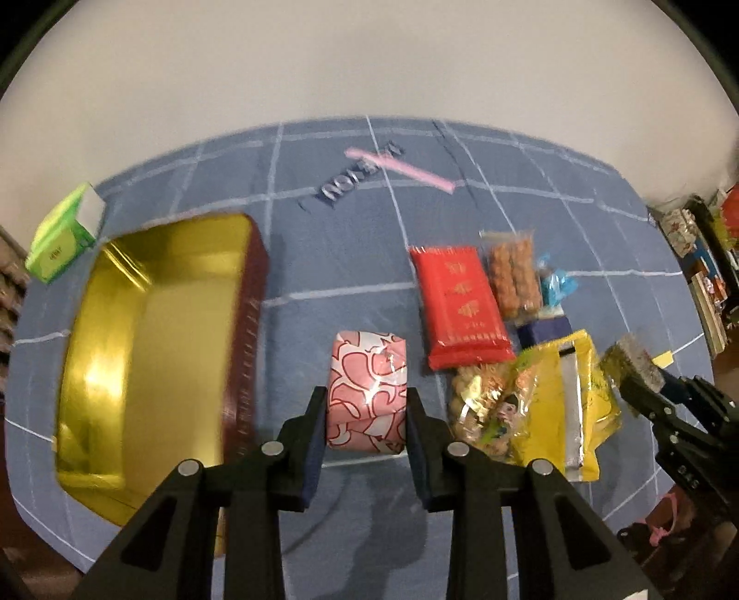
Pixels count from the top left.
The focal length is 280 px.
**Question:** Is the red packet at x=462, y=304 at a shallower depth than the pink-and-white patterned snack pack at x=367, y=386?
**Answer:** no

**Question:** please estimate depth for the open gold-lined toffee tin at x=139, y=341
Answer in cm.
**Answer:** That's 19.4 cm.

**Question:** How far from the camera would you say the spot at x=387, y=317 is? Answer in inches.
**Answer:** Close to 8.4 in.

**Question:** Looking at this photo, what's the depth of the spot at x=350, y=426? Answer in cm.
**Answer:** The spot at x=350, y=426 sits about 10.7 cm away.

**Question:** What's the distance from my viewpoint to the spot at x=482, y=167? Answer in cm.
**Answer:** The camera is 30.5 cm from the spot at x=482, y=167.

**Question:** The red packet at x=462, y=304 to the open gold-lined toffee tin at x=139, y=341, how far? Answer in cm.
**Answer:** That's roughly 27.3 cm.

